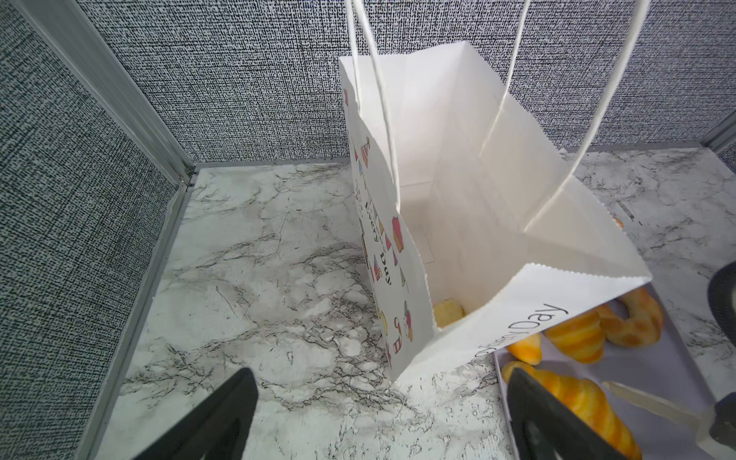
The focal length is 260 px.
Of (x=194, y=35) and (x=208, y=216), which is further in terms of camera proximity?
(x=208, y=216)

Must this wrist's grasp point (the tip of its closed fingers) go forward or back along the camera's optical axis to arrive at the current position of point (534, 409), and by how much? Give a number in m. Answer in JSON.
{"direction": "back", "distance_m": 0.019}

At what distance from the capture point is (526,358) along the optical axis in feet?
1.085

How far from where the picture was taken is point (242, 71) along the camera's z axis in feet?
1.369

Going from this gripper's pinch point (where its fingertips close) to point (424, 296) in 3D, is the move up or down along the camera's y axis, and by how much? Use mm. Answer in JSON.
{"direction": "up", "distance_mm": 21}

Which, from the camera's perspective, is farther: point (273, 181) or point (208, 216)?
point (273, 181)

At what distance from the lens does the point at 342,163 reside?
20.72 inches

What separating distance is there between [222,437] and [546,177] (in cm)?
21.1

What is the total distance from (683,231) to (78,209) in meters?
0.975

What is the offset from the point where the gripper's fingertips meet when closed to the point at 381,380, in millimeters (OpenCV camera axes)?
(4, 125, 241)

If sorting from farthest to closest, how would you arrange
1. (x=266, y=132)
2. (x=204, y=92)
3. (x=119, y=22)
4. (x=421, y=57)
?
1. (x=266, y=132)
2. (x=204, y=92)
3. (x=119, y=22)
4. (x=421, y=57)

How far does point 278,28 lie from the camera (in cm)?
37.6

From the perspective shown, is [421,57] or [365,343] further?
[365,343]

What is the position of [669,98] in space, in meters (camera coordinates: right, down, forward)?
(0.594, -0.265, 0.524)

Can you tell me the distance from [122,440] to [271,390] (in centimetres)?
17.1

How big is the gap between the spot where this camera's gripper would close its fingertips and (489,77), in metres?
0.220

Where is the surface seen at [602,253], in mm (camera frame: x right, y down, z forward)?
(126, 9, 145)

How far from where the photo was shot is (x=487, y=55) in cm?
43.4

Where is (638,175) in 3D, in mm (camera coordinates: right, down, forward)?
(535, -117, 529)

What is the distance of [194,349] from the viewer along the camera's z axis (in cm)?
34.8

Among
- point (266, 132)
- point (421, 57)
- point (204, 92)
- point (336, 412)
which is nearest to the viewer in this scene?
point (421, 57)

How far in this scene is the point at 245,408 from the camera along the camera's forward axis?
8.8 centimetres

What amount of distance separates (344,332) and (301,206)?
0.740ft

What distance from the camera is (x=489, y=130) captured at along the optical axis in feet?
0.706

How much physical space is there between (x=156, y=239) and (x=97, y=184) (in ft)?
0.418

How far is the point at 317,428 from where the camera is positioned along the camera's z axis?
308 mm

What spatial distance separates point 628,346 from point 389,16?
55.2cm
